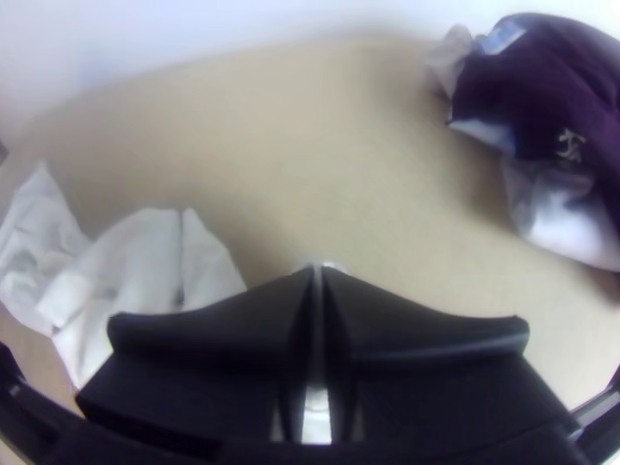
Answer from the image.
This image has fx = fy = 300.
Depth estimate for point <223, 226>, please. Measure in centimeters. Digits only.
21.9
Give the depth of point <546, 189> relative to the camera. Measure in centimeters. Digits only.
15.1
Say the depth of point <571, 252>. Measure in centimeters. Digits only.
14.0
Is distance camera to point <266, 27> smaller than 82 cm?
Yes
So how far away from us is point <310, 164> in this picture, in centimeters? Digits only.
23.7
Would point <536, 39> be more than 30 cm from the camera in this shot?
No
